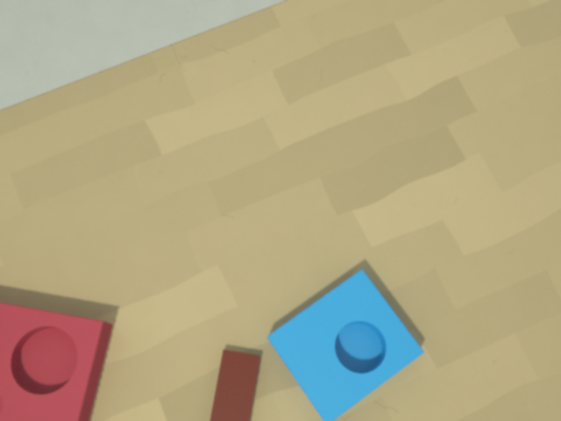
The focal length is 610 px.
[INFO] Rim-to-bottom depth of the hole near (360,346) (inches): 0.6 inches
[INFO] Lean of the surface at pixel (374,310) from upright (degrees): 90°
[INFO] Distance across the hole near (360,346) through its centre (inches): 1.1 inches
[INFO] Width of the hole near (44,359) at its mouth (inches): 1.4 inches
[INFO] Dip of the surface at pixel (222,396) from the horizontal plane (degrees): 0°
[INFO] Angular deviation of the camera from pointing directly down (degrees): 16°
